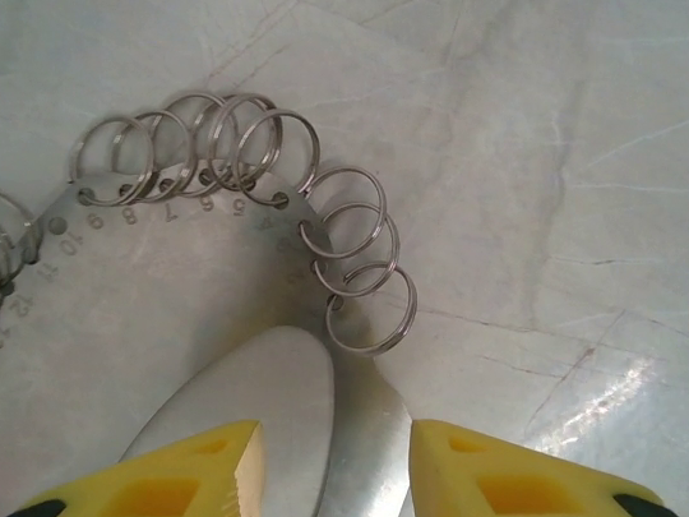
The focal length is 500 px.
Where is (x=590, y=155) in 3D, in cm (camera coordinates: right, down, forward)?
(6.3, -2.7, 12.9)

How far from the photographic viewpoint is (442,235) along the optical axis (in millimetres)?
127

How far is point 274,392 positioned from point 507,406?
0.059 meters

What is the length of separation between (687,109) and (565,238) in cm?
4.7

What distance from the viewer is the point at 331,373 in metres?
0.126

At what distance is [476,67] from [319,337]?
79mm

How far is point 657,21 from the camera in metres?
0.130

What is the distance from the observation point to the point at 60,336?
0.398 ft

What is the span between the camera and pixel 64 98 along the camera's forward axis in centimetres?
12.1

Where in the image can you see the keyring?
[297, 197]

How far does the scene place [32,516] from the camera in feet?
0.198

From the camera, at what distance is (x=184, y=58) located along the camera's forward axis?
12.2cm

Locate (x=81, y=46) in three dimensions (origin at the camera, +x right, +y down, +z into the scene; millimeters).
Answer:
(-65, -52, 121)

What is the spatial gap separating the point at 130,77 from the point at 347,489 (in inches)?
4.59

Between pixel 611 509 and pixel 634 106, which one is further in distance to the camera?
pixel 634 106

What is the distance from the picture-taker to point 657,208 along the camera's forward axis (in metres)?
0.131
